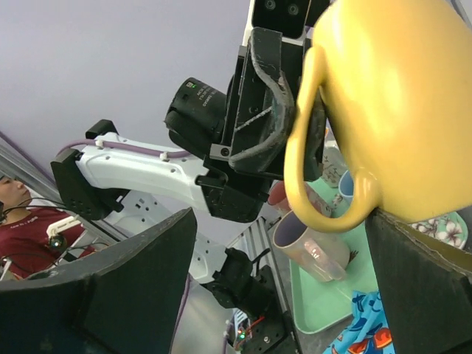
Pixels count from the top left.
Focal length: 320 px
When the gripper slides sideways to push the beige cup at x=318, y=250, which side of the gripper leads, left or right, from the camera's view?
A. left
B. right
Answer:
B.
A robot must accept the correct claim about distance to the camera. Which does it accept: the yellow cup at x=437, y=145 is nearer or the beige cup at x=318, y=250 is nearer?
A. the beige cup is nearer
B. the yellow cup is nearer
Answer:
B.
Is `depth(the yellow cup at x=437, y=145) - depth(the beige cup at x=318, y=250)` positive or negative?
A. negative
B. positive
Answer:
A.
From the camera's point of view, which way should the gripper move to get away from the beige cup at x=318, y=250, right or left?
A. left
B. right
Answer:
A.
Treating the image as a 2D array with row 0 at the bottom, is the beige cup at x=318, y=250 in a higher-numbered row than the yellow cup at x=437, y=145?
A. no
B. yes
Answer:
A.
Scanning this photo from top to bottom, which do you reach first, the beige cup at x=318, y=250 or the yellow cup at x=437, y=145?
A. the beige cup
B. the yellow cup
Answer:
B.
